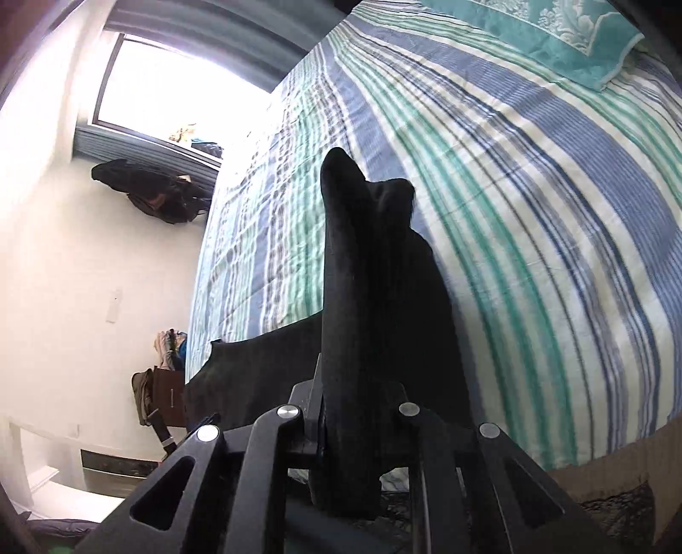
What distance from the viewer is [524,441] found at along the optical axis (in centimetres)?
12.5

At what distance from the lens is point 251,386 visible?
384mm

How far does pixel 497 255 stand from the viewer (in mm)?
175

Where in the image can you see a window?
[179, 81]

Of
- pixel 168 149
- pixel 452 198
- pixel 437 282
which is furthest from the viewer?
pixel 168 149

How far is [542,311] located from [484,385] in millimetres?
66

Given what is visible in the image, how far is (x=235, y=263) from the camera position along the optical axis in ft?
2.131

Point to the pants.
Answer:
(362, 272)

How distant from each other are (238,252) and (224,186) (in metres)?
0.760

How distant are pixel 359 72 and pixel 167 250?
2.525 metres

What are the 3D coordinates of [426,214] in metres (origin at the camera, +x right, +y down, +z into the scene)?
(0.079, -0.077, 0.239)

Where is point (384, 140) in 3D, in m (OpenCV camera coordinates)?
(0.057, -0.225, 0.335)

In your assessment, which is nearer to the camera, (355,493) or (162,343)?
(355,493)

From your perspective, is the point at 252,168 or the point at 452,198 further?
the point at 252,168

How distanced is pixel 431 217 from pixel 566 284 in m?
0.140

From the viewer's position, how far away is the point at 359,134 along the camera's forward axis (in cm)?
39.6

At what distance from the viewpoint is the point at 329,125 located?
504 millimetres

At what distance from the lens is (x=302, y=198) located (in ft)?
1.540

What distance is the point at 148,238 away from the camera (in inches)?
81.20

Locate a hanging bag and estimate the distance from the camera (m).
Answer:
(149, 191), 1.909 m

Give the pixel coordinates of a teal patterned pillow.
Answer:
(554, 30)
